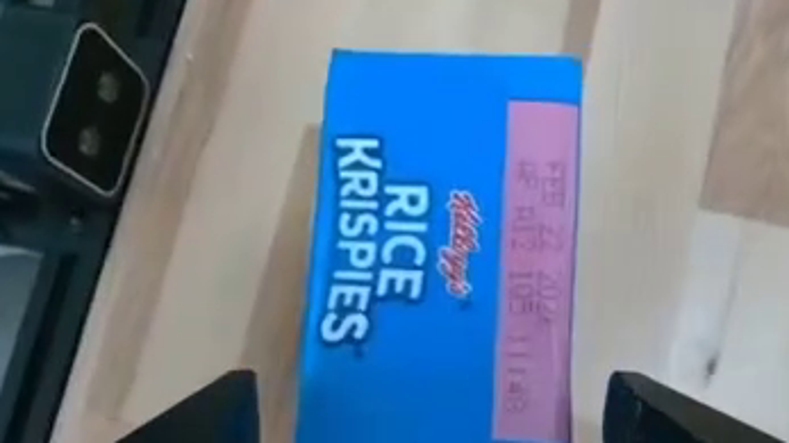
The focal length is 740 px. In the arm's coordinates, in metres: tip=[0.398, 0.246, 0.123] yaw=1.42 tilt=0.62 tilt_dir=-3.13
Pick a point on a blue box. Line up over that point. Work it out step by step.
Blue box: pixel (442, 253)
Spot straight below the gripper: (442, 409)
Offset right in the picture ~ 0.001 m
Offset up in the picture ~ 0.024 m
Picture right, in the arm's axes = (cos(yaw), sin(yaw)) = (cos(1.42), sin(1.42)) = (0.150, 0.989)
Picture up, in the arm's axes = (-sin(yaw), cos(yaw)) = (-0.989, 0.150)
Move = offset right * picture right + offset up * picture up = 0.001 * (0.150, 0.989) + 0.024 * (-0.989, 0.150) = (-0.024, 0.005) m
Goal = tip + move = (0.398, 0.246) + (-0.024, 0.005) = (0.374, 0.251) m
Distance to move = sqrt((-0.024)**2 + 0.005**2) = 0.025 m
Lined up to begin with (within 0.02 m)? 0.025 >= 0.02, so no
